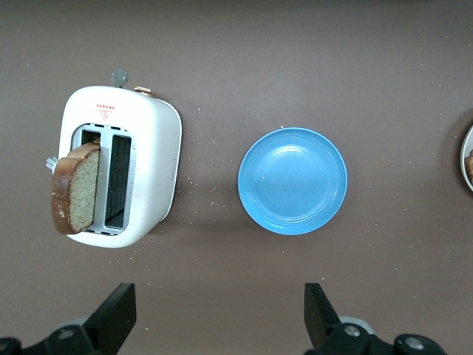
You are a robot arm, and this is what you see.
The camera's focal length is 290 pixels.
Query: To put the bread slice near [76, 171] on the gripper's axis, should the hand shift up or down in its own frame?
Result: Up
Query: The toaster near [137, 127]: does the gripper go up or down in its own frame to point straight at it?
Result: Up
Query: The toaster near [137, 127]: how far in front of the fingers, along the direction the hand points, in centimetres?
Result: 21.8 cm
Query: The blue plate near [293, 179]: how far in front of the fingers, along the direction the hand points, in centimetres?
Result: 37.7 cm
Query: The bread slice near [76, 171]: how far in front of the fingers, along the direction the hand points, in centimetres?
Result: 16.7 cm
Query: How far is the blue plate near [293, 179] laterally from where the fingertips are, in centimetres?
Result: 11.1 cm right
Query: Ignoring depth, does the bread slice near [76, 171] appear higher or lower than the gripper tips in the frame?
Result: Higher
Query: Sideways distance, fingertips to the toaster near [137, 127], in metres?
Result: 0.123 m left
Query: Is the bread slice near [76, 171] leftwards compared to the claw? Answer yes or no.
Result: Yes
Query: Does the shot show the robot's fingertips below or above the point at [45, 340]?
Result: Above
